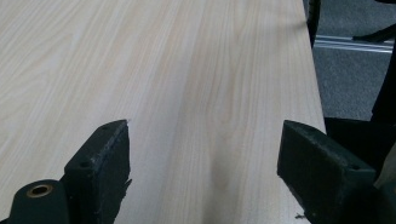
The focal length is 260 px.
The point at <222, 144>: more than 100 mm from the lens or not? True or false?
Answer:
True.
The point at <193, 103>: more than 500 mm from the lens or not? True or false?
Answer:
False.
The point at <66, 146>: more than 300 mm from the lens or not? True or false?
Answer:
False.
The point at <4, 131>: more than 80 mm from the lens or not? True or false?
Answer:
True.
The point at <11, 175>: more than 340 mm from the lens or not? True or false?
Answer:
False.
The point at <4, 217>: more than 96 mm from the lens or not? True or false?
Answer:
True.
